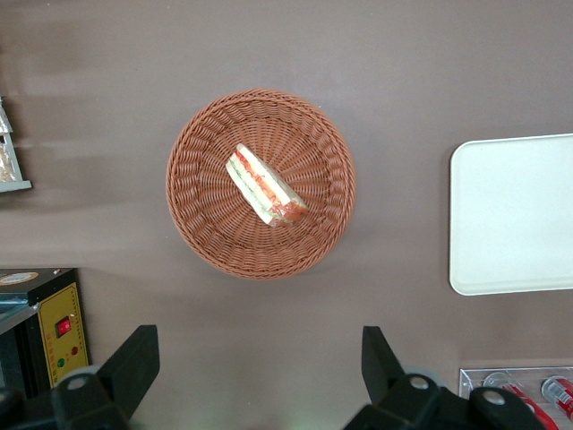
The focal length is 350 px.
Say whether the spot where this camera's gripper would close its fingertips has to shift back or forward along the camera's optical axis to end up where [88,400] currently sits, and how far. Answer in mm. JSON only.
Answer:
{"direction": "back", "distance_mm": 67}

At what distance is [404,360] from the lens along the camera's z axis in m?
0.640

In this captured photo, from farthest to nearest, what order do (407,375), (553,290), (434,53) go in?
(553,290) > (434,53) > (407,375)

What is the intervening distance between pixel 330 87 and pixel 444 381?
56.8 centimetres

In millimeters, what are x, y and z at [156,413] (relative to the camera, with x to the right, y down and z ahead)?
(-259, 378, 674)

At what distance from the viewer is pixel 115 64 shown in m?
0.557

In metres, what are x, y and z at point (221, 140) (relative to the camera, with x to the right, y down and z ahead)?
(-0.109, -0.129, 0.561)

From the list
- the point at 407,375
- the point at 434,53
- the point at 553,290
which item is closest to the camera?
the point at 407,375

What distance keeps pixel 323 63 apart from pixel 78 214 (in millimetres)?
490

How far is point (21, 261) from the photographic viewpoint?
624 millimetres

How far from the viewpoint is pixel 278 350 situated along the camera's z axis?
25.30 inches

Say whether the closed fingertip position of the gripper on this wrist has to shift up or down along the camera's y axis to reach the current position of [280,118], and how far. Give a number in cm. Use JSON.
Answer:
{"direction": "up", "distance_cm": 21.2}

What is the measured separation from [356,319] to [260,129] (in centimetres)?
37.3

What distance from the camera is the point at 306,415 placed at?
666 millimetres

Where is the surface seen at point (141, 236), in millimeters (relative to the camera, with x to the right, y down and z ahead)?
(-260, 30, 609)

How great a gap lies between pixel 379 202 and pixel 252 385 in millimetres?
414

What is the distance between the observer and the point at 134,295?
63.0 cm

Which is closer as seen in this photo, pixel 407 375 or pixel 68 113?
pixel 407 375

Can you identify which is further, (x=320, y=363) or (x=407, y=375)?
(x=320, y=363)

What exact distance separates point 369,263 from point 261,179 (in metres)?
0.252

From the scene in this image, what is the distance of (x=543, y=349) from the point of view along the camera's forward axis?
62.9 cm

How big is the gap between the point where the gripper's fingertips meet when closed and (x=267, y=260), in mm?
417

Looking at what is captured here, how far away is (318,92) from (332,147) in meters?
0.101

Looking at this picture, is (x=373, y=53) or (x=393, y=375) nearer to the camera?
(x=393, y=375)

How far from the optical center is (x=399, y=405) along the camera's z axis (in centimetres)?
9.3

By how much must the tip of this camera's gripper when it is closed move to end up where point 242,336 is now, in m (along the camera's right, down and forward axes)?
(-0.074, 0.162, 0.476)

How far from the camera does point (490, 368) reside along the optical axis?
0.639 metres
